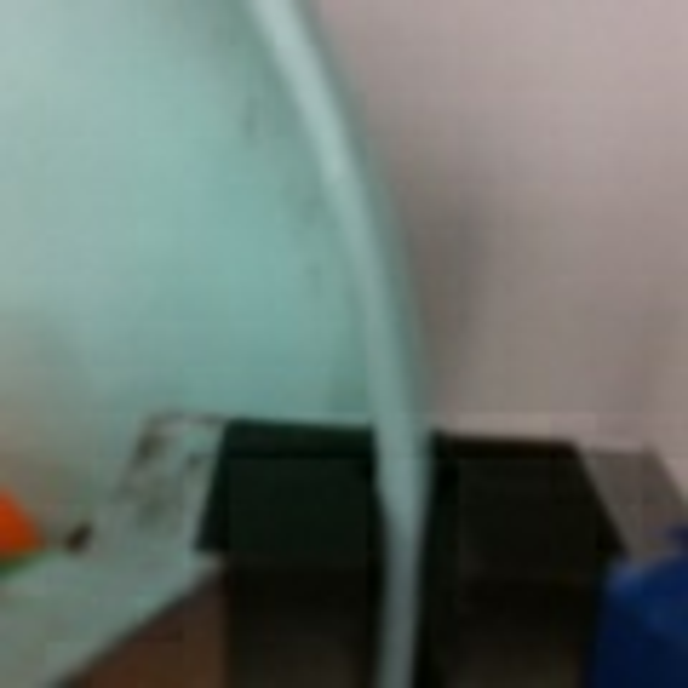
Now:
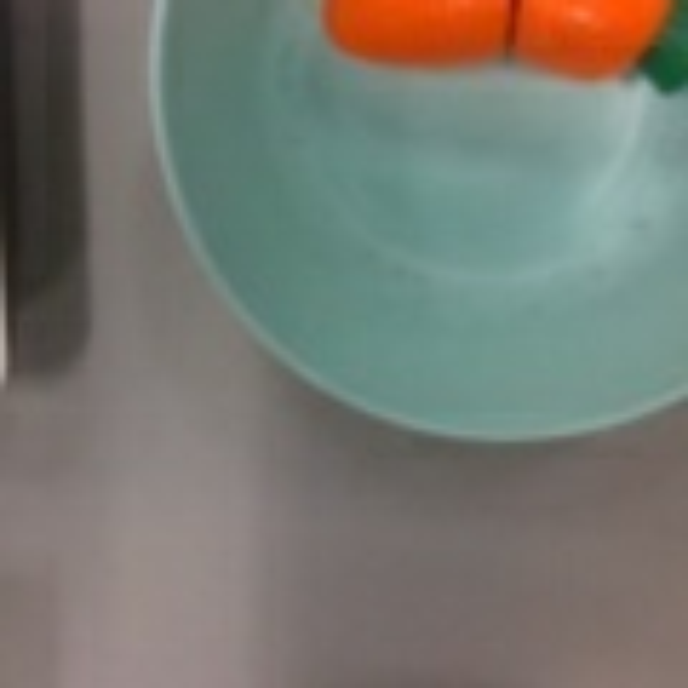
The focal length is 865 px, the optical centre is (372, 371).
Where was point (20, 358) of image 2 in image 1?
out of view
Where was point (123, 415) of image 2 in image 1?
out of view
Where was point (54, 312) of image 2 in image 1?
out of view
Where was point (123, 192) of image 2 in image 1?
out of view
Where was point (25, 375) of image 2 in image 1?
out of view
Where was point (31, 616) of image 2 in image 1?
out of view
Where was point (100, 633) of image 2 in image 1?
out of view
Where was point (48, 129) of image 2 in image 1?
out of view
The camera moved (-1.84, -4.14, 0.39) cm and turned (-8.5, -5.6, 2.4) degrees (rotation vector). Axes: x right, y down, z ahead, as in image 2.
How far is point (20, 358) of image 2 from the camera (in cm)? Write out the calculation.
In image 1: out of view, so can't triangulate
Estimated depth ≈ 23.4 cm
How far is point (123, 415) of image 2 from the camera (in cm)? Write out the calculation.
In image 1: out of view, so can't triangulate
Estimated depth ≈ 23.7 cm
